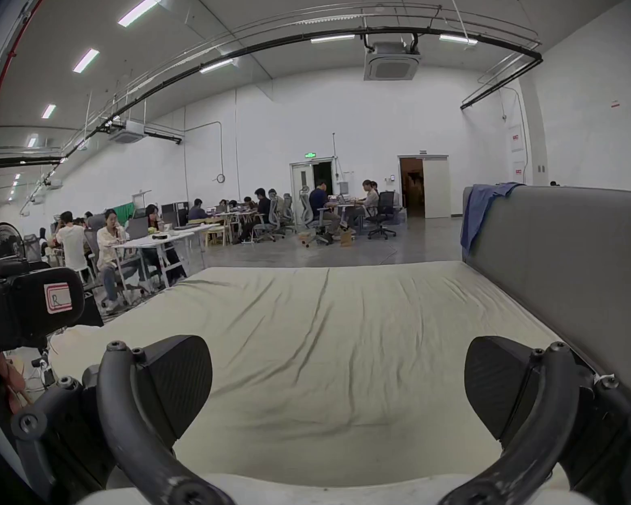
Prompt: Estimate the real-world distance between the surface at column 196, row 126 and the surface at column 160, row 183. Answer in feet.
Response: 9.6

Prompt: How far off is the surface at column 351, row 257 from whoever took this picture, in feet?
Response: 12.0

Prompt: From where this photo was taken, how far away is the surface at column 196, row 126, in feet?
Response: 24.4

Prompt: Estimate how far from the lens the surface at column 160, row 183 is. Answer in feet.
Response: 27.3

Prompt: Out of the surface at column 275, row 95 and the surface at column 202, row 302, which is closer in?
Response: surface at column 202, row 302

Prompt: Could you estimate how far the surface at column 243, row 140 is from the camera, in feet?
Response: 23.9

